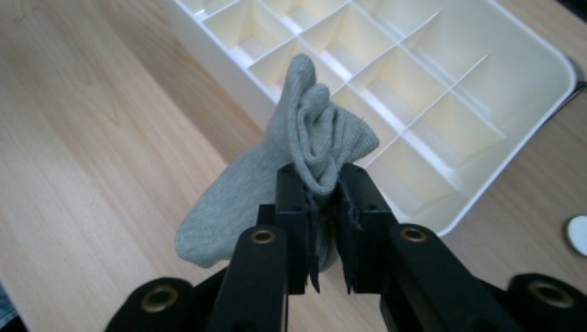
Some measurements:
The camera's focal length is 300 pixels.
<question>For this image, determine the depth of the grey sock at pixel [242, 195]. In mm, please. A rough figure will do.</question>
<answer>96</answer>
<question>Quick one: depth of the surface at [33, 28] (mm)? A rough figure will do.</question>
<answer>282</answer>
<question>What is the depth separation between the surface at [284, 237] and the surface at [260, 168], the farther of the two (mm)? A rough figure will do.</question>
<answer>33</answer>
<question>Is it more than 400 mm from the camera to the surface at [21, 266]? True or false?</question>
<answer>false</answer>
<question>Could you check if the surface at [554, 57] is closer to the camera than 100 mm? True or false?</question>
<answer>false</answer>
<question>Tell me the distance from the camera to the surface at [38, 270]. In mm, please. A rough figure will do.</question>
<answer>213</answer>
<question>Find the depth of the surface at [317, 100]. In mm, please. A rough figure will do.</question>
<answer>92</answer>
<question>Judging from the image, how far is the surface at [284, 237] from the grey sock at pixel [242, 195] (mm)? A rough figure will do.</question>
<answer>35</answer>
